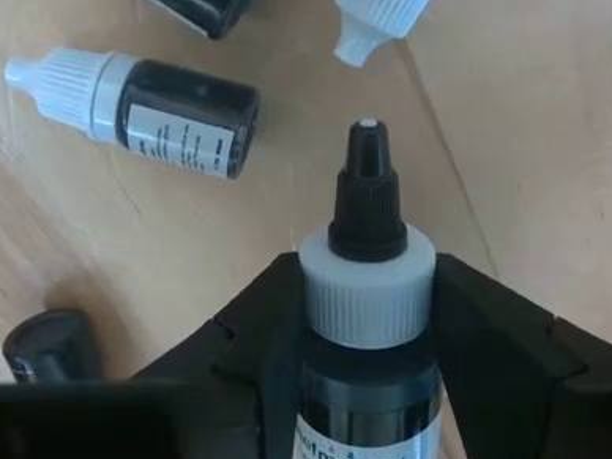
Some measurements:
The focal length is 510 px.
Q1. Sliding the dark food coloring bottle at pixel (369, 368) toward the white cap at pixel (74, 81)? Push it right or left, as the camera sees it?
A1. Left

Q2. Someone behind the camera has a finger on the white cap at pixel (74, 81). Should I tell them to slide it right or left to reach the dark food coloring bottle at pixel (369, 368)?
A2. Right

